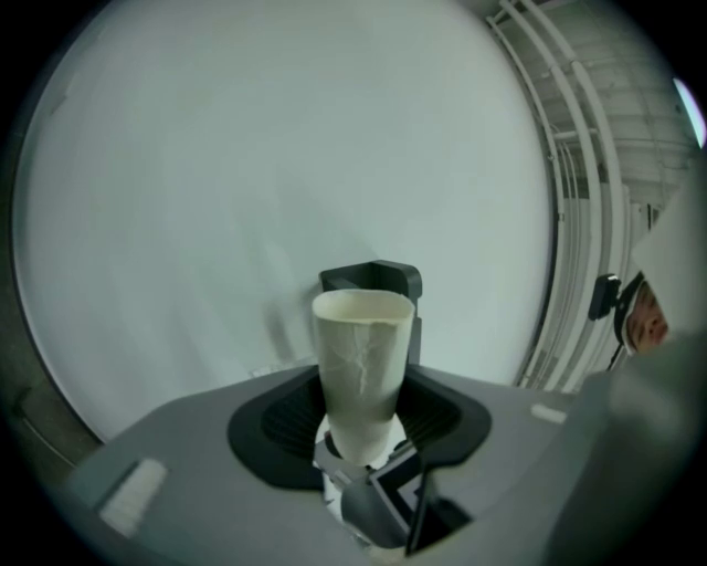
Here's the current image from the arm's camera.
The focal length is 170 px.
- d_depth(point (498,230), point (358,369)): 30.8 centimeters
- farther of point (379,211) and the empty cardboard tube near (361,343): point (379,211)
- distance the empty cardboard tube near (361,343) to point (498,230): 52.8 centimeters
- depth order point (413,297) vs point (336,198) - farther: point (336,198)
